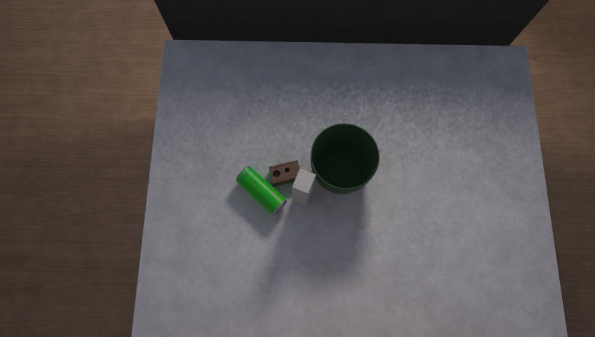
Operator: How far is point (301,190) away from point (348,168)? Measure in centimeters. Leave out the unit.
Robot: 21.4
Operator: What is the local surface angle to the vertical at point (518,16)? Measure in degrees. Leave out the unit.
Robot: 0
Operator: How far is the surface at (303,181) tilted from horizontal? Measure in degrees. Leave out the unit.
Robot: 0
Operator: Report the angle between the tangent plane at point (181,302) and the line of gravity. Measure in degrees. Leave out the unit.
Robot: 90
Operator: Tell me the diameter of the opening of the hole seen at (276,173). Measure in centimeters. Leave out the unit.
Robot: 1.9
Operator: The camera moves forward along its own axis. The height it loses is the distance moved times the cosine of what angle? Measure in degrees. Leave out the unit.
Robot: 15
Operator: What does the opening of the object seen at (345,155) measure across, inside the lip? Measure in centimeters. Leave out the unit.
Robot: 15.4
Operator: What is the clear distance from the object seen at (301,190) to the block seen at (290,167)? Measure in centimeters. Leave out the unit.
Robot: 0.7
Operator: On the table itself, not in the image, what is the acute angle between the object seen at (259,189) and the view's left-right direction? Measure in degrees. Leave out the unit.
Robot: 43
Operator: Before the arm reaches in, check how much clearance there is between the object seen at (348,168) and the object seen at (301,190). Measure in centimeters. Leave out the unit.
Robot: 0.5
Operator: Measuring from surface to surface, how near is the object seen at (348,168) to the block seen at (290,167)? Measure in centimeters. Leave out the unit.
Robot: 3.0
